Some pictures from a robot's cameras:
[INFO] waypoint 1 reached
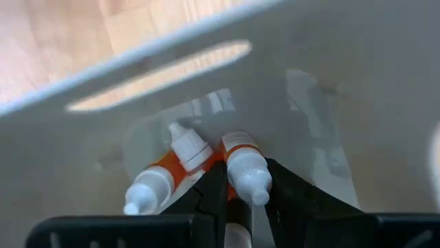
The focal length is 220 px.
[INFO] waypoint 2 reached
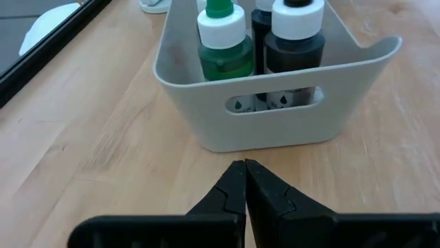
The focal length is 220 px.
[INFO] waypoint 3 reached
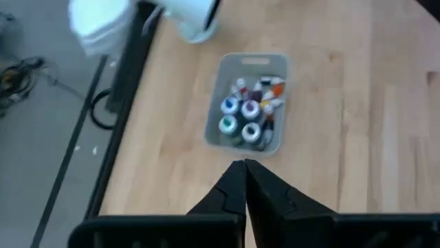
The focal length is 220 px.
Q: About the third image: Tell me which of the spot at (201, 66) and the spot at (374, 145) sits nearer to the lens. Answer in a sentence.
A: Comparing the spot at (201, 66) with the spot at (374, 145), the nearer to the camera is the spot at (374, 145).
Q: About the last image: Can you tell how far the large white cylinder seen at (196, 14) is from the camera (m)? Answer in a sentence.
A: From the lens, the large white cylinder seen at (196, 14) is about 0.474 meters away.
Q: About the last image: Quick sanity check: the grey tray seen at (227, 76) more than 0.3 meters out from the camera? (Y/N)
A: Y.
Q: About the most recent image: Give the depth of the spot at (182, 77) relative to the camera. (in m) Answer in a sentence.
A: The camera sees the spot at (182, 77) at a depth of 0.567 meters.
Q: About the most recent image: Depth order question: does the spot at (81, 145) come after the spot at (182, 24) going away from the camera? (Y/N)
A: Y.
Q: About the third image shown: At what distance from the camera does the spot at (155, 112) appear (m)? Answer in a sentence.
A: The scene depth at the spot at (155, 112) is 0.553 meters.
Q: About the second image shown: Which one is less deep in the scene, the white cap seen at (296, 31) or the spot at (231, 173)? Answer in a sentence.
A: Looking at the white cap seen at (296, 31) and the spot at (231, 173), what sits nearer the lens is the spot at (231, 173).
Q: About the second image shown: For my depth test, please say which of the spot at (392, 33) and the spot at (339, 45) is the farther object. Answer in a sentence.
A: Comparing the spot at (339, 45) and the spot at (392, 33), the more distant object is the spot at (392, 33).
